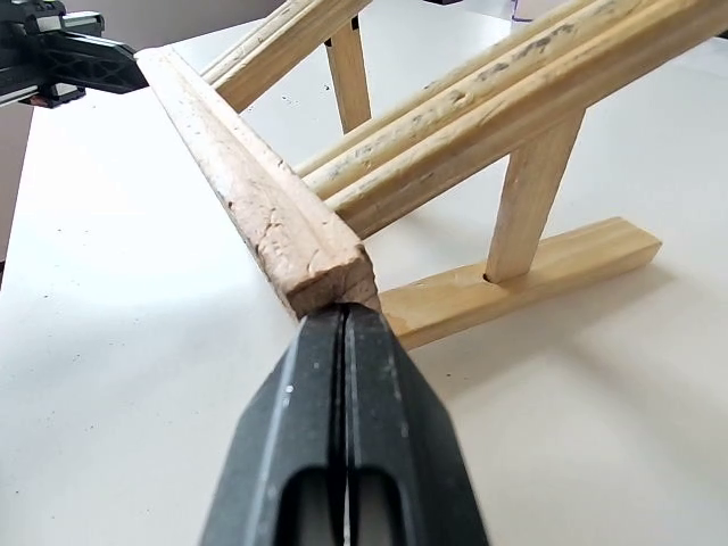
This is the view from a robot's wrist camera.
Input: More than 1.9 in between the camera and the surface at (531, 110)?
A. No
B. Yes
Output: B
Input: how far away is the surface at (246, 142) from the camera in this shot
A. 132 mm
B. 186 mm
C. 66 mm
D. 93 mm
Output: A
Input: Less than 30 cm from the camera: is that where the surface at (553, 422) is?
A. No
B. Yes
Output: B
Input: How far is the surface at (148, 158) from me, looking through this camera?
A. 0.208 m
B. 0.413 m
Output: B
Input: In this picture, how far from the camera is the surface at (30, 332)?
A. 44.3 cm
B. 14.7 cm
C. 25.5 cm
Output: C
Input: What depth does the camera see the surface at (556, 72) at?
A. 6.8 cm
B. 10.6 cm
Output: B
